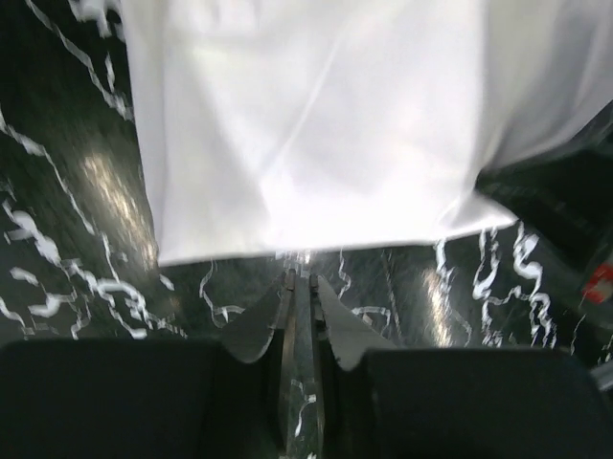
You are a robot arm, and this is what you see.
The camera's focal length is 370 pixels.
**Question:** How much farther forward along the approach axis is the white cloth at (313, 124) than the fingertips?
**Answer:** 7.6 centimeters more.

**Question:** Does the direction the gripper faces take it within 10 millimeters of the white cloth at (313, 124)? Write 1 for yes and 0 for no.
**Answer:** 0

